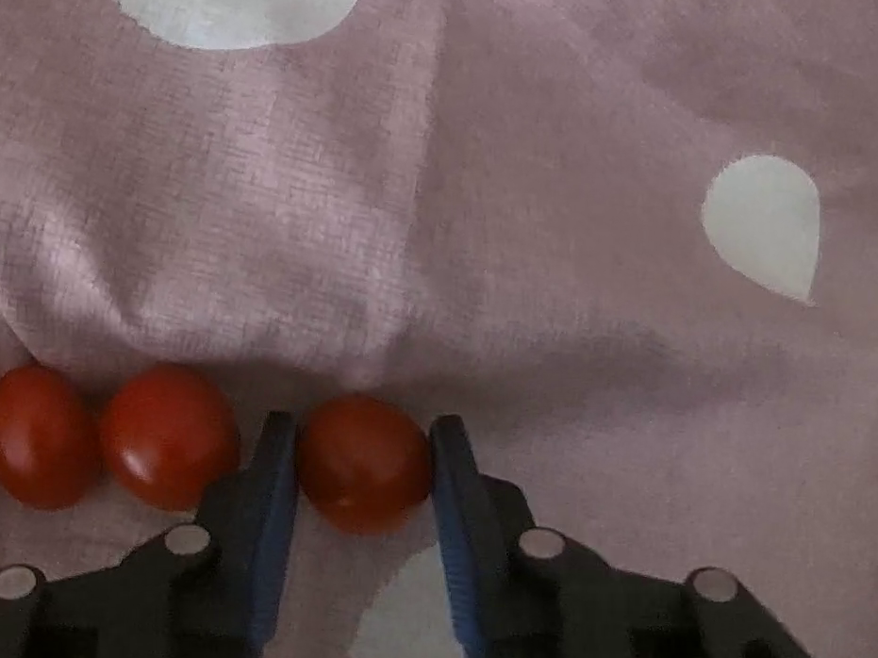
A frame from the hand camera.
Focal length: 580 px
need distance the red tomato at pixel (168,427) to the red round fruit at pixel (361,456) Roughly 1.4 inches.
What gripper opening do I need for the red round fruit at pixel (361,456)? roughly 1.1 inches
